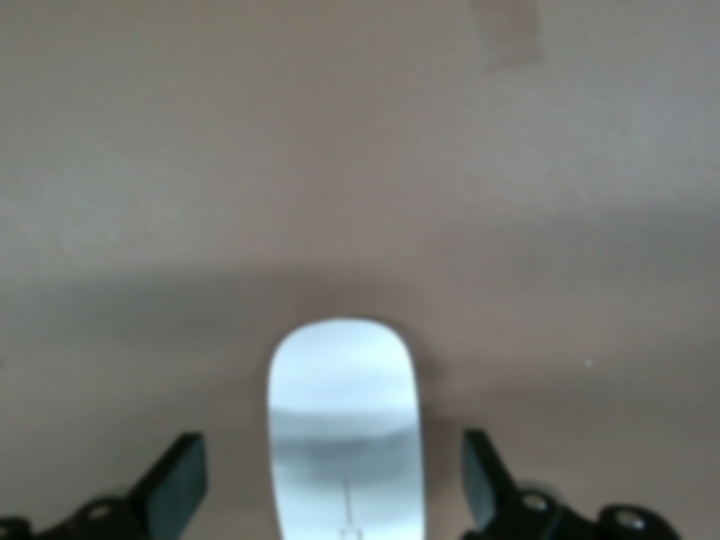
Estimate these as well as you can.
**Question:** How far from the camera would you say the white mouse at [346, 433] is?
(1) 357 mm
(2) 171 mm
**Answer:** 2

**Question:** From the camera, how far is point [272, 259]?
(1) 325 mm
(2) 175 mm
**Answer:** 2

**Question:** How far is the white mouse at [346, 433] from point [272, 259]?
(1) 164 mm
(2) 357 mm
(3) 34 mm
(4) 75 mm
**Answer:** 4

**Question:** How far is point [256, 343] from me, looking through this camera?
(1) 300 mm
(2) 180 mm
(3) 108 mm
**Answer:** 2

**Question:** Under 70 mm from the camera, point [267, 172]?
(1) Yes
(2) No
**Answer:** 2

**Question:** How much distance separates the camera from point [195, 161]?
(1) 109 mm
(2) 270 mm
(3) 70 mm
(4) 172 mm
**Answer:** 4

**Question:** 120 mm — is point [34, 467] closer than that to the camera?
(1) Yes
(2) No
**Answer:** 2

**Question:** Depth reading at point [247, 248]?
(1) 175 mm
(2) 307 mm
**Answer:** 1

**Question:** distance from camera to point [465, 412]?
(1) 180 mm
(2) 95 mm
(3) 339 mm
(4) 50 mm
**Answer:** 1

